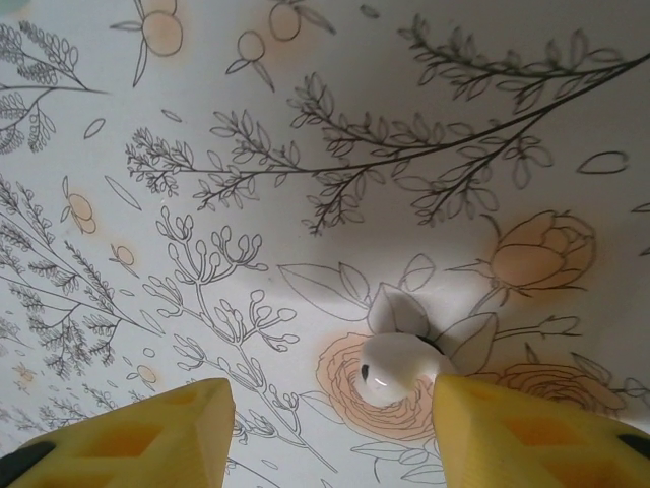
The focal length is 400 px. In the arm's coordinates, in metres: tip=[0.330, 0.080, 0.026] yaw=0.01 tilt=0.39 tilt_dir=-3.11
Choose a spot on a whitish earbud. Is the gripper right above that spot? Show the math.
Whitish earbud: at (391, 372)
Where the gripper would land: (355, 351)
Gap right in the image ≈ 0.012 m
Gap up in the image ≈ 0.005 m (measured parallel to the ground, though from here the point appears below the landing spot)
Image right, in the arm's axes = (cos(yaw), sin(yaw)) = (cos(0.01), sin(0.01)) = (1.000, 0.010)
Image up, in the arm's axes = (-sin(yaw), cos(yaw)) = (-0.010, 1.000)
Move = gap right * image right + gap up * image up = 0.012 * (1.000, 0.010) + 0.005 * (-0.010, 1.000) = (0.012, 0.005) m
Goal = tip + move = (0.330, 0.080) + (0.012, 0.005) = (0.342, 0.085) m
Distance to move = sqrt(0.012^2 + 0.005^2) = 0.013 m
Lined up (within 0.02 m)? 0.013 < 0.02, so yes
